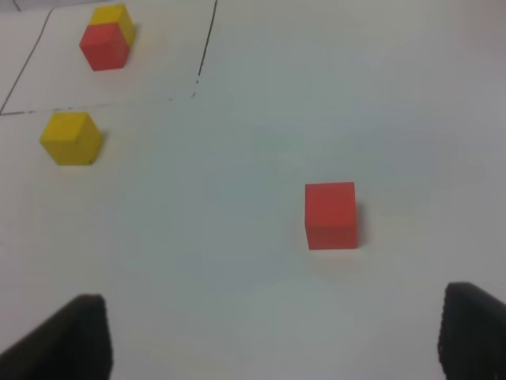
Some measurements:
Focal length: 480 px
Q: Would a 31 cm advance of the TCP along its approach vector fall short of the red block?
A: no
Q: How far does the red block sit to either side of the jaws?
A: right 6.4 cm
